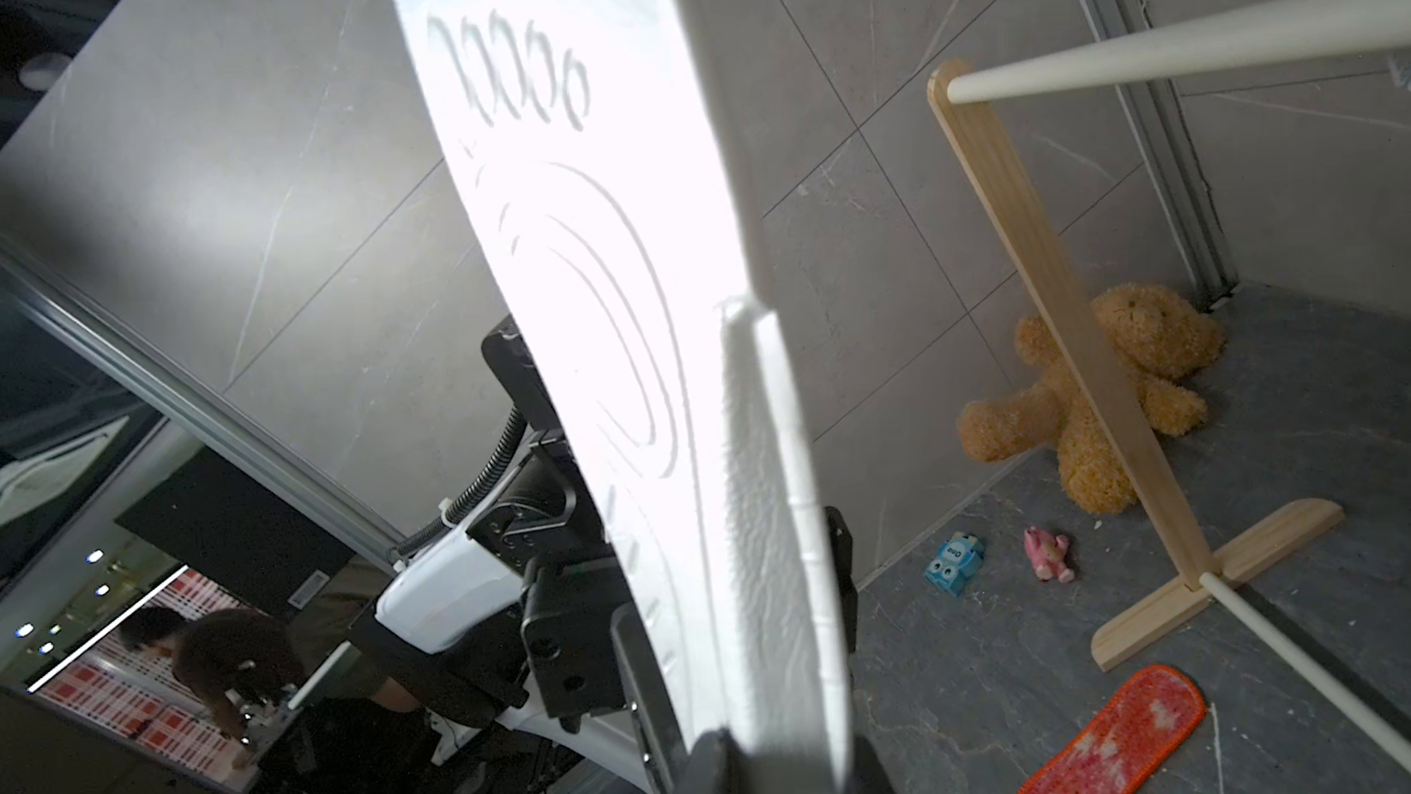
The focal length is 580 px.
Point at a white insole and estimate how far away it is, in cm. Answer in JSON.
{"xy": [622, 273], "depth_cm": 8.5}
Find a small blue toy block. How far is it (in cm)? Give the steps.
Pixel: (956, 560)
Edge pixels: (938, 588), (975, 535)
Apparent span = √((975 − 938)² + (588 − 535)²) = 65 px
Actual span ≈ 7.5 cm
Distance from the camera = focal length × actual span ÷ apparent span = 580 × 7.5 ÷ 65 = 66.9 cm
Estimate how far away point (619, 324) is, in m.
0.091
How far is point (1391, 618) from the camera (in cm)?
41.2
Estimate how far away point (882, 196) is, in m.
0.675
